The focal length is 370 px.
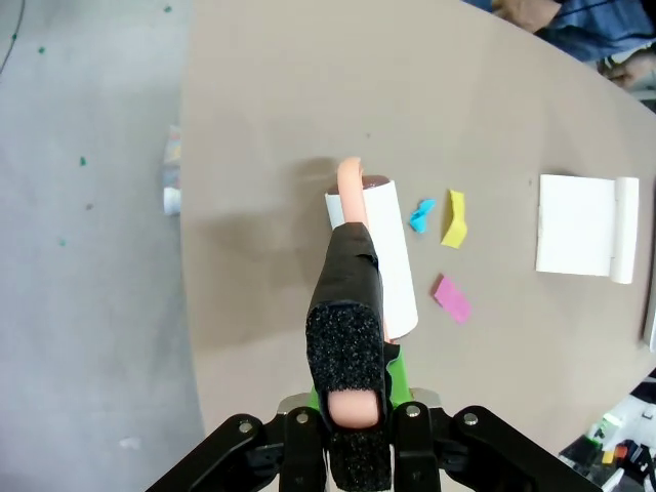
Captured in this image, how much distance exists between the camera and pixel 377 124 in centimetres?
26.1

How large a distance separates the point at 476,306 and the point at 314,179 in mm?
193

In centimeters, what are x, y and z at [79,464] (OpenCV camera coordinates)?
(-84.7, 72.6, 91.5)

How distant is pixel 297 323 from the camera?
25.8 centimetres

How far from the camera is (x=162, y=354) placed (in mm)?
1002

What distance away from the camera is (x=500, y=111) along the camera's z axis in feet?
1.012

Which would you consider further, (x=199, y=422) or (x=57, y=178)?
(x=199, y=422)

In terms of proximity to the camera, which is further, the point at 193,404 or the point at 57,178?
the point at 193,404

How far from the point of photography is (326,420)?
10.1cm

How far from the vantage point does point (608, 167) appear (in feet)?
1.331

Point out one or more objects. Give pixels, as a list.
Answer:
- roller [381, 257]

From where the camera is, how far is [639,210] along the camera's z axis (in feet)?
1.536

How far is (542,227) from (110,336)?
107.3 cm

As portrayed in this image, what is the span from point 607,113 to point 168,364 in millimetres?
1193

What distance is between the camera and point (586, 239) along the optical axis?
31.8 centimetres

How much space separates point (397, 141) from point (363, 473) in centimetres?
23.0

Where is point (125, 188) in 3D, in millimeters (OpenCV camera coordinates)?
(-552, -173, 905)

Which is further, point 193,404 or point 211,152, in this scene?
point 193,404
